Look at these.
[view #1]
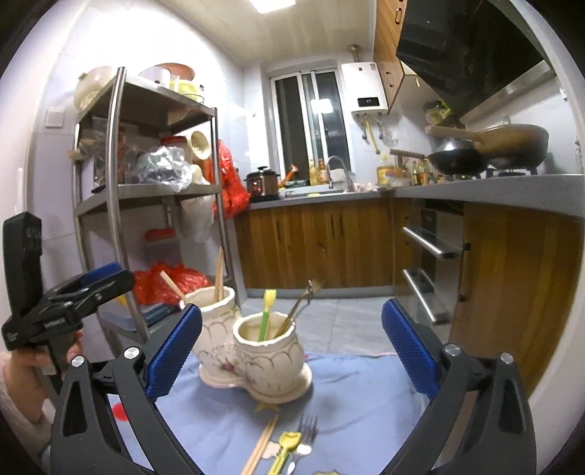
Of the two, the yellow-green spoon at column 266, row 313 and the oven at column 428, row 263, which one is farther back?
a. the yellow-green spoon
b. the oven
b
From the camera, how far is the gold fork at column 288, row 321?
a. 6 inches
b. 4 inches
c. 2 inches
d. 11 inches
d
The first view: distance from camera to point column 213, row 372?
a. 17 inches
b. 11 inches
b
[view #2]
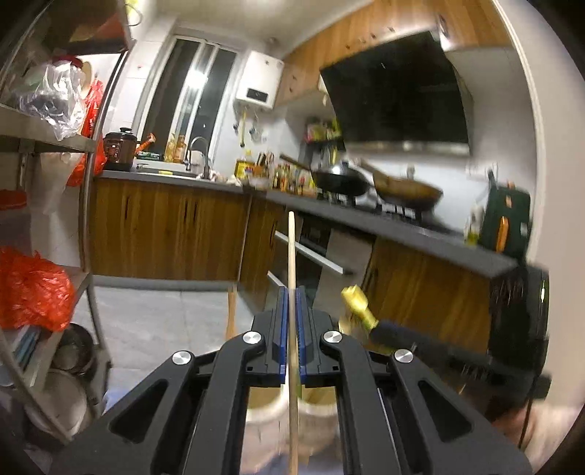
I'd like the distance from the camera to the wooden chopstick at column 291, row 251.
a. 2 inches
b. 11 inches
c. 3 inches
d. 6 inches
d
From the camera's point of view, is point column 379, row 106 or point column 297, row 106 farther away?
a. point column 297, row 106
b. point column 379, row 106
a
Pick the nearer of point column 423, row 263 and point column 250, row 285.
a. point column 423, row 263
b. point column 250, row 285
a
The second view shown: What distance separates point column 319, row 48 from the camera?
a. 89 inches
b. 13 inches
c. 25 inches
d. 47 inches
d
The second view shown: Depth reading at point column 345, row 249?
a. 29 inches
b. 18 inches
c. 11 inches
a
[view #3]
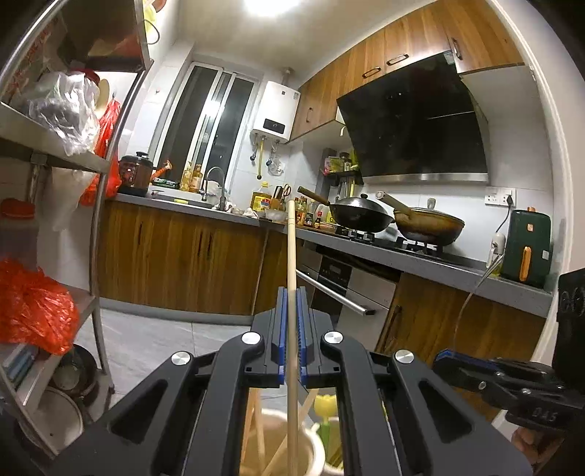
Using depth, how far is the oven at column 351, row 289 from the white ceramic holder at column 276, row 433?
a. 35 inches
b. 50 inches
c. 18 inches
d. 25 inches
d
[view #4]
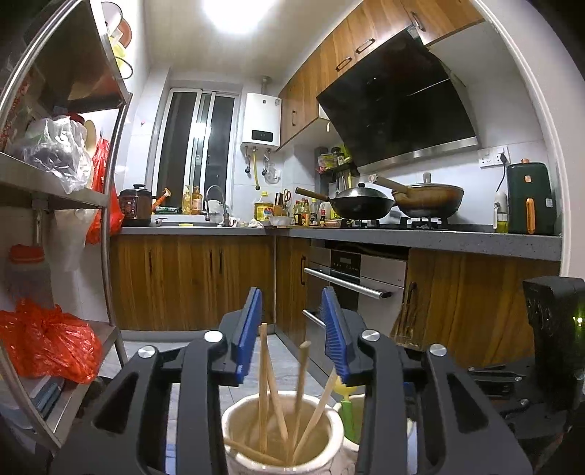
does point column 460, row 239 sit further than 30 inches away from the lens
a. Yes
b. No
b
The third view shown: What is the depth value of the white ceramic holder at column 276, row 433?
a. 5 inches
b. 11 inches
a
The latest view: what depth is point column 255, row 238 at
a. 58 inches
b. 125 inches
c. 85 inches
a
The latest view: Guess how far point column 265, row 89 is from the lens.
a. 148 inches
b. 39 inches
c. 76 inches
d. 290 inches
c
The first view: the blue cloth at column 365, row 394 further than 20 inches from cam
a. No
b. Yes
a
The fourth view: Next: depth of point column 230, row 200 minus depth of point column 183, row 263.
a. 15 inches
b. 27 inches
b
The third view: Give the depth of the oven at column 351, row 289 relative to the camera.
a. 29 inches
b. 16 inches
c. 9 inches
a
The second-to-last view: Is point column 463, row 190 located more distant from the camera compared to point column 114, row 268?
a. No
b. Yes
a
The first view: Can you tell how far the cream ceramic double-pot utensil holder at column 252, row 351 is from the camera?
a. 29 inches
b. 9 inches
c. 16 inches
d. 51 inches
b
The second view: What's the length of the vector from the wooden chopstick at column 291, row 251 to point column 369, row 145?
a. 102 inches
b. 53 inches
b
